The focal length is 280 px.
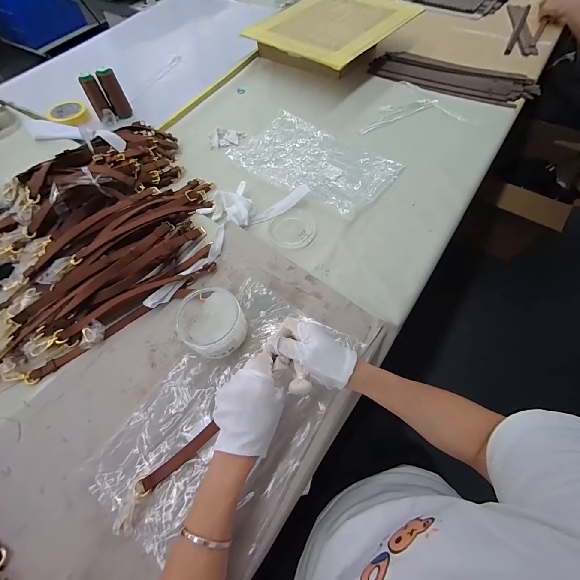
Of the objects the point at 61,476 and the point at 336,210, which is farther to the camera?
the point at 336,210

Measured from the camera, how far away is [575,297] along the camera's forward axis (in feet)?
3.43

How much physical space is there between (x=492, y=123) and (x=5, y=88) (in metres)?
1.68

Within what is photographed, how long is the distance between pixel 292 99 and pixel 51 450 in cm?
99.9

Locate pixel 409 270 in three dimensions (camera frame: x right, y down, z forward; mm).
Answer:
(231, -38, 536)

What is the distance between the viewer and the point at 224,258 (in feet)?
1.77

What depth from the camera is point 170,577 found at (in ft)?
0.86

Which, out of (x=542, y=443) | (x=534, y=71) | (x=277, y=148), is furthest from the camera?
(x=534, y=71)

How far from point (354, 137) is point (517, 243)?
912mm

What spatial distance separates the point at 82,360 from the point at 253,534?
0.37m

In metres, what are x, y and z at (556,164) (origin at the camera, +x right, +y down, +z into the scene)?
(1.097, -0.519, 1.147)

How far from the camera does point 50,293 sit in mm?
496

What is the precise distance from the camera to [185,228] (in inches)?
22.04

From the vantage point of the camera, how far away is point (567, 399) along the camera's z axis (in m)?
1.21

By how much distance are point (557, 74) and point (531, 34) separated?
0.937 ft

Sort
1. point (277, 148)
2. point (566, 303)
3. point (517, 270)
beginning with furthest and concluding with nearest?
point (517, 270) → point (566, 303) → point (277, 148)

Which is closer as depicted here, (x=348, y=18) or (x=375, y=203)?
(x=375, y=203)

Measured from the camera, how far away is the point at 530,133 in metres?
1.14

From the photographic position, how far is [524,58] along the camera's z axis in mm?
867

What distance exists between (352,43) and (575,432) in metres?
1.00

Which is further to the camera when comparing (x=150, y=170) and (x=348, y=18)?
(x=348, y=18)

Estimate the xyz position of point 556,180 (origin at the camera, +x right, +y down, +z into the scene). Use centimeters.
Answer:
(112.7, -46.4, 117.8)

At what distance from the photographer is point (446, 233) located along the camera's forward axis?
0.57 metres
